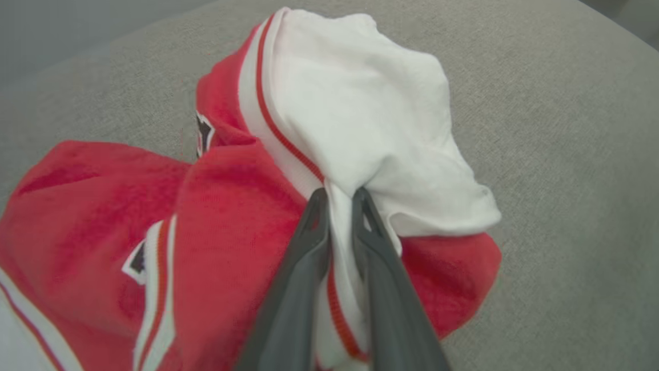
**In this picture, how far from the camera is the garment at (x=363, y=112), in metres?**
0.109 metres

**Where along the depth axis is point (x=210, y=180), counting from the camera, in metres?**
0.108 metres

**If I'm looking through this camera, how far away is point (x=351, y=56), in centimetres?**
12.1 centimetres

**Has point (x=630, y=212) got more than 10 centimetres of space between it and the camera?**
yes

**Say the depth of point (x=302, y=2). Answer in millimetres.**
273 millimetres

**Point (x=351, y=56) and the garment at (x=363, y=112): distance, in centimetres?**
3.1 centimetres

